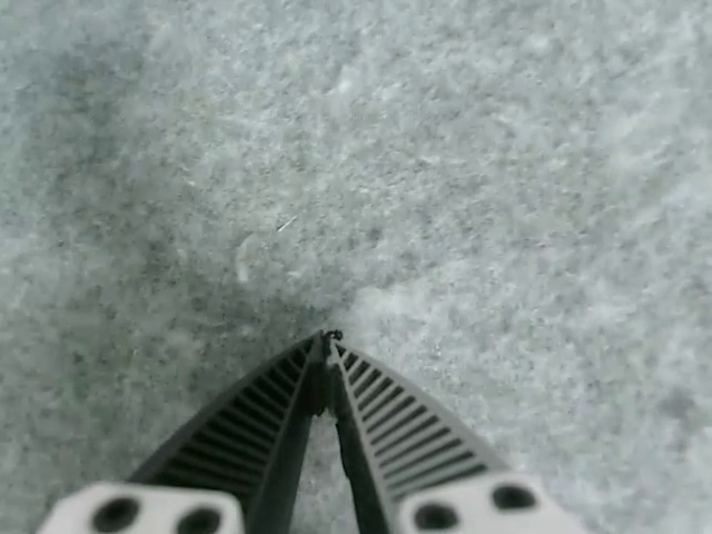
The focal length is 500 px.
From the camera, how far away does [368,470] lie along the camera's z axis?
0.273ft

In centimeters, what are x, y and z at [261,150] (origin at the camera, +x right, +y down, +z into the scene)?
(-2.8, -3.3, 14.5)

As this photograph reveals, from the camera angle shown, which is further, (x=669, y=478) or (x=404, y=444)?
(x=669, y=478)

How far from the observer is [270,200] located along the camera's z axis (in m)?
0.144

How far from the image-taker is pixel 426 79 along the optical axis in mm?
141

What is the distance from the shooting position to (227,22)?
148 mm

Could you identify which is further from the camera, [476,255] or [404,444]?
[476,255]

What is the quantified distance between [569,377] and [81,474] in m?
0.138

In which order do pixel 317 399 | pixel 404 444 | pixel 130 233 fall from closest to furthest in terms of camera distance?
pixel 404 444 → pixel 317 399 → pixel 130 233

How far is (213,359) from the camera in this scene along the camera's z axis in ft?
0.468

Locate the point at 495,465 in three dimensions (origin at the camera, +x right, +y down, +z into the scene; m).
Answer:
(0.022, 0.032, 0.081)

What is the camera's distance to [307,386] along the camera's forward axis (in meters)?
0.116

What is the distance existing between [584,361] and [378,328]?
5.4cm

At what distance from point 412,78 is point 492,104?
2.3 centimetres

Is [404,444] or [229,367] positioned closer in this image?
[404,444]

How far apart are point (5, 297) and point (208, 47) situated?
0.316 ft

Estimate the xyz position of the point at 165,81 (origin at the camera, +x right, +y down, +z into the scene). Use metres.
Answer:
(-0.057, -0.055, 0.150)

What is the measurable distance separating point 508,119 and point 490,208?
0.025 metres

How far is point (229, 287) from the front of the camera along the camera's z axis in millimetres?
143

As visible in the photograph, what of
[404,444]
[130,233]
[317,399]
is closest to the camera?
[404,444]

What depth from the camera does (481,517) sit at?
0.225 feet

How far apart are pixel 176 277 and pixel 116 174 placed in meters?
0.036

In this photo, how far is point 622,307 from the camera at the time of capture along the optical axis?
0.131 metres
